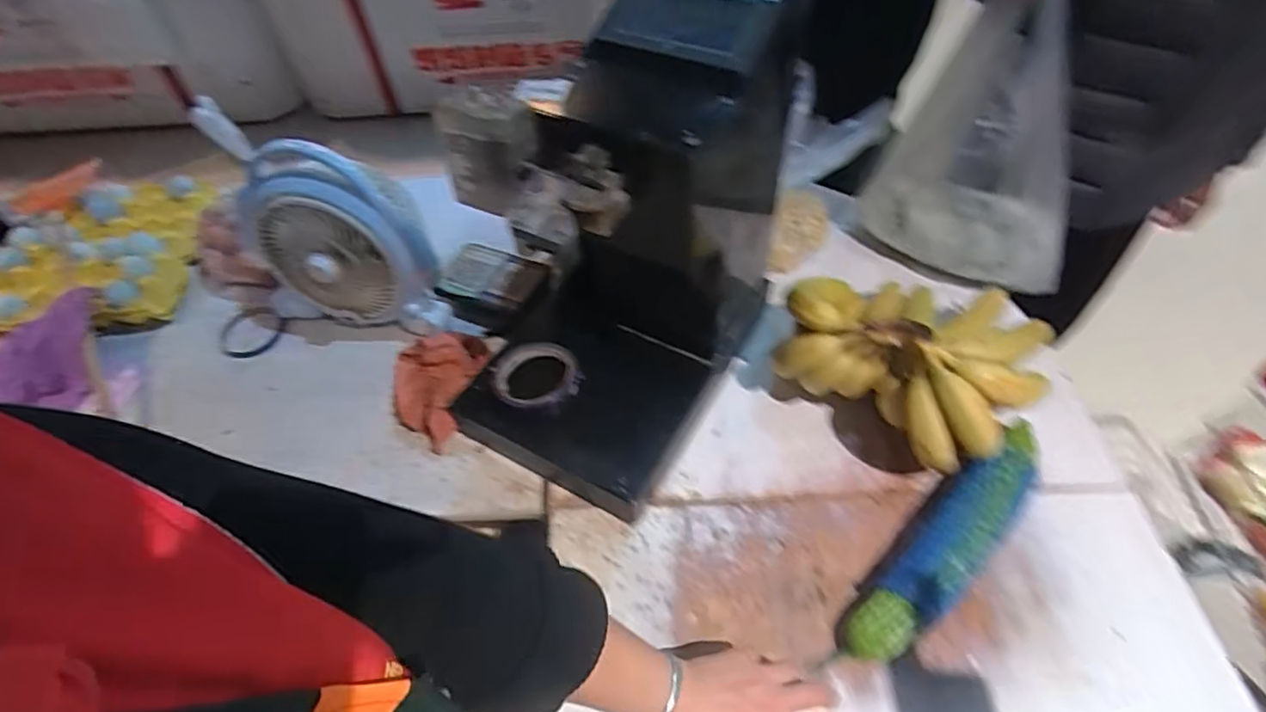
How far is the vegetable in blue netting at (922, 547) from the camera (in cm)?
61.2
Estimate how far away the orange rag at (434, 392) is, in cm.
76.5
